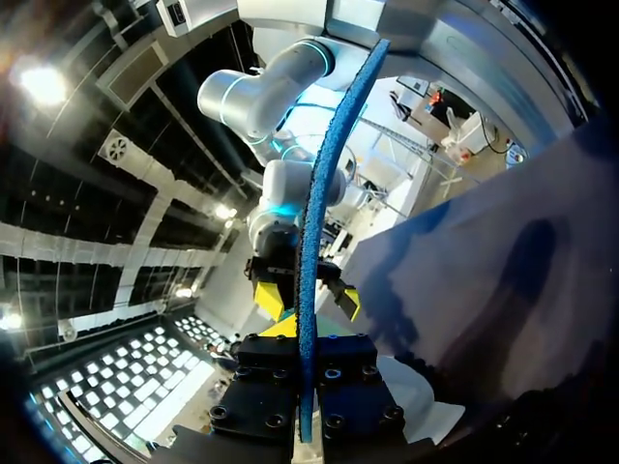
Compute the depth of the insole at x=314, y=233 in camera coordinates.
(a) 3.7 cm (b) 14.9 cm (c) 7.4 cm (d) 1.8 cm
(c)

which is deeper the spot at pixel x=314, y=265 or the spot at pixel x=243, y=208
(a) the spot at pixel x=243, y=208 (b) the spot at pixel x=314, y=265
(a)

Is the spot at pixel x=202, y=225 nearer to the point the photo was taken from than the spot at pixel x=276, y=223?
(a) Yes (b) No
(b)

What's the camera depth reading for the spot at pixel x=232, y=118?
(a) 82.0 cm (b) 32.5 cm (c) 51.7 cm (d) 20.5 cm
(b)

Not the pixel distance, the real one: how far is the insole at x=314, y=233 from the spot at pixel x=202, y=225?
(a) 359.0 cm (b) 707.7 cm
(b)

